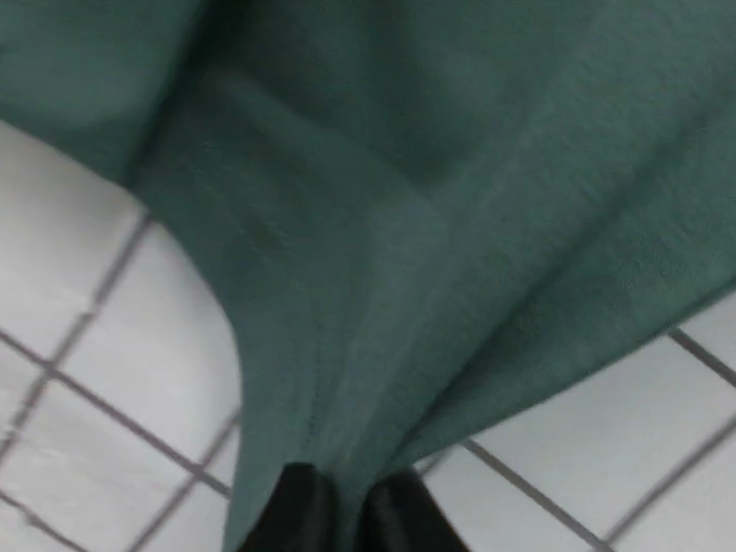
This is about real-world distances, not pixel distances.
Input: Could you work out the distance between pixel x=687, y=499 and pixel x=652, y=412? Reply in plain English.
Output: As the crow flies, pixel x=687, y=499 to pixel x=652, y=412 is 2.3 centimeters.
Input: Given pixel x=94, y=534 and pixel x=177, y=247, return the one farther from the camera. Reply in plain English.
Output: Of pixel x=94, y=534 and pixel x=177, y=247, the more distant from the viewpoint is pixel x=94, y=534.
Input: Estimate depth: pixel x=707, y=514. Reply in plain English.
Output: The scene depth at pixel x=707, y=514 is 20.9 centimeters.
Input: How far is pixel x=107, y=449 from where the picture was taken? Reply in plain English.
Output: The camera is separated from pixel x=107, y=449 by 22.6 centimeters.
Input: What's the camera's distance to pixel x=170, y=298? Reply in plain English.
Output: The z-distance from the camera to pixel x=170, y=298 is 21.0 centimeters.
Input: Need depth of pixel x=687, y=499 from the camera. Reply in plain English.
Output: Pixel x=687, y=499 has a depth from the camera of 20.9 centimeters.
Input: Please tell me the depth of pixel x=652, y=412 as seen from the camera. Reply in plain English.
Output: Pixel x=652, y=412 sits 20.3 centimeters from the camera.
